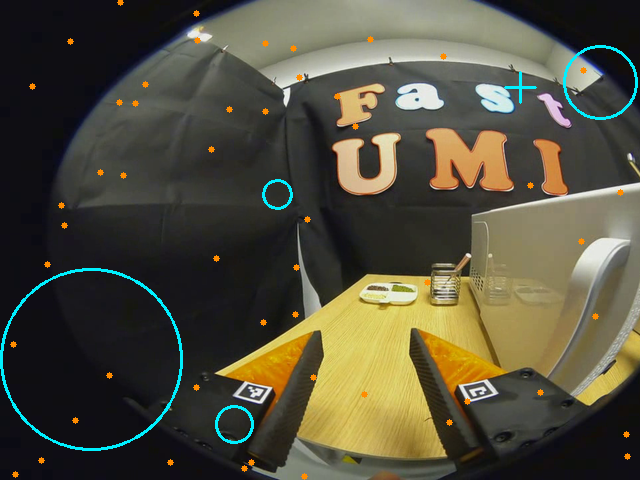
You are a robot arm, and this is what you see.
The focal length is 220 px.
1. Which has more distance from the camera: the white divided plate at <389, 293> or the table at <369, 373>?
the white divided plate
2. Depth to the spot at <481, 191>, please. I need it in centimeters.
64.3 cm
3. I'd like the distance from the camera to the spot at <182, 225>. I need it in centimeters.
55.6 cm
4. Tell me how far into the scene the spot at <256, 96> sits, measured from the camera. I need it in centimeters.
83.4 cm
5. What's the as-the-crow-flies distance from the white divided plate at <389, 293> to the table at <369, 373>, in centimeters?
35.5 cm
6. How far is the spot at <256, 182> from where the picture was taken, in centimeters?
83.8 cm
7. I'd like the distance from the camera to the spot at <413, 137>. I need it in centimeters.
75.7 cm
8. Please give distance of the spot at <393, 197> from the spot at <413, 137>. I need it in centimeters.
32.3 cm
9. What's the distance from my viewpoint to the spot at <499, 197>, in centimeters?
60.5 cm
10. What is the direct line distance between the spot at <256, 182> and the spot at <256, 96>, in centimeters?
57.2 cm
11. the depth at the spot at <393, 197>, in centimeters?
83.8 cm
